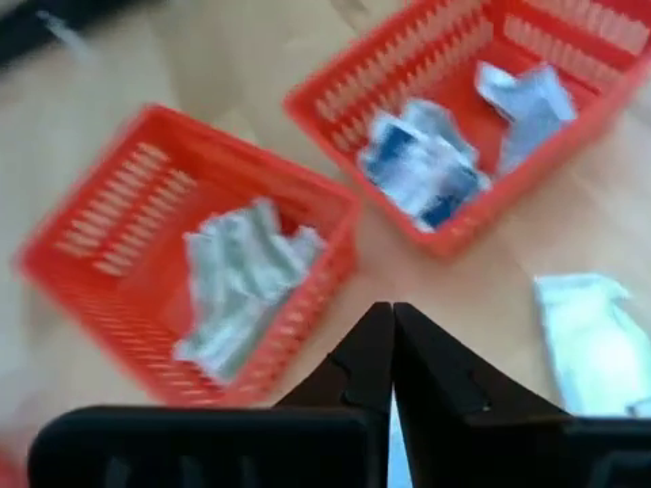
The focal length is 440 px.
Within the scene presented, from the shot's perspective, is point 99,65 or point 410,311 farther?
point 99,65

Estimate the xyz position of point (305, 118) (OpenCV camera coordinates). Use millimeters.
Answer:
(-10, -62, 220)

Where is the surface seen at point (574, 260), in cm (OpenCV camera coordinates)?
(12.0, 0.8, 20.6)

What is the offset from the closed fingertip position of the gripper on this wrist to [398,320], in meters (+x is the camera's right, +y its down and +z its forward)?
(0.000, -0.004, -0.015)

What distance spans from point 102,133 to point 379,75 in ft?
0.76

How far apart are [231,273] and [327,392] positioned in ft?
0.58

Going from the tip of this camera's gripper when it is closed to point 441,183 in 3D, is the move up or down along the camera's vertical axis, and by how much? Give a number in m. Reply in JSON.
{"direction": "up", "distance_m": 0.051}

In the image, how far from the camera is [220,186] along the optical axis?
28.2cm

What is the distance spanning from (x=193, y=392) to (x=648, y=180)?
24.0cm

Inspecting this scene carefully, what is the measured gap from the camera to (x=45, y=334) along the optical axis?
28.1 centimetres

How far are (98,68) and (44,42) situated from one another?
3.48 inches

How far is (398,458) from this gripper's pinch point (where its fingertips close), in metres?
0.11

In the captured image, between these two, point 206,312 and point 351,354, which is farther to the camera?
point 206,312

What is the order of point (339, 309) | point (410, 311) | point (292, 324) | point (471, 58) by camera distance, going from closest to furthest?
1. point (410, 311)
2. point (292, 324)
3. point (339, 309)
4. point (471, 58)

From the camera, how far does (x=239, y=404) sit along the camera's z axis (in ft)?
0.62

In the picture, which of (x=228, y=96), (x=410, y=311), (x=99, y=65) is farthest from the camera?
(x=99, y=65)

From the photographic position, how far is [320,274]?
0.622 feet

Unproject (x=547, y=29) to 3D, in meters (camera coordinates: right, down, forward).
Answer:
(0.121, -0.117, 0.233)

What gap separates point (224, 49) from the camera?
0.35 m

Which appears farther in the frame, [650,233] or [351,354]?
[650,233]

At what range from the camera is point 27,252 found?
232 mm

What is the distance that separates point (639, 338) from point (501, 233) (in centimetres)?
7.5

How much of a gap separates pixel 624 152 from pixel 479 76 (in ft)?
0.29

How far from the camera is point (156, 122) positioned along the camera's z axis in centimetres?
25.5

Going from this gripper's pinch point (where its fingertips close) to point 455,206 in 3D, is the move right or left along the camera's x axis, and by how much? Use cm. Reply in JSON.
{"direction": "right", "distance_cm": 5.1}

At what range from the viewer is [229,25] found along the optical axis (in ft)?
1.19

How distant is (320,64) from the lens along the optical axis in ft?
1.02
